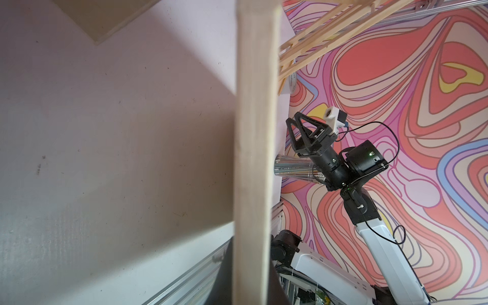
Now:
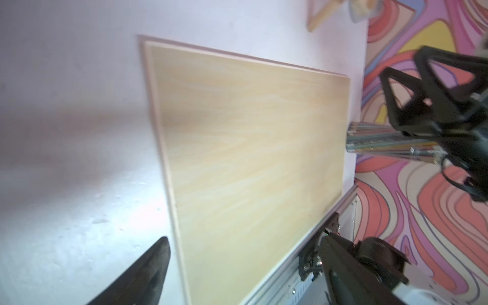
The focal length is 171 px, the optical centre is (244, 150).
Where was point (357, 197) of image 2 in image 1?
[282, 212]
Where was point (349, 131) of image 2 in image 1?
[276, 160]
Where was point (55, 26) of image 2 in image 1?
[142, 81]
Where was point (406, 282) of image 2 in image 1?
[298, 251]
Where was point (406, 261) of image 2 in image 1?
[300, 241]
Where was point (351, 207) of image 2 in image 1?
[278, 219]
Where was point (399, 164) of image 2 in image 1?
[307, 187]
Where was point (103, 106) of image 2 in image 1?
[150, 117]
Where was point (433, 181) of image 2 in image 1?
[324, 199]
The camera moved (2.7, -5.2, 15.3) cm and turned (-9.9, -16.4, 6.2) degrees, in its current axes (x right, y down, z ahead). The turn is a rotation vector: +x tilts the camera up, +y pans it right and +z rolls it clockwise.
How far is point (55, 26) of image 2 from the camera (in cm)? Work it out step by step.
Same point in image 1: (142, 81)
Lens distortion: small, but non-square pixels can throw off triangulation
Depth: about 9.9 cm
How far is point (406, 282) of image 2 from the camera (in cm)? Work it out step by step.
Same point in image 1: (298, 251)
Lens distortion: small, but non-square pixels can throw off triangulation
Depth: about 29.4 cm
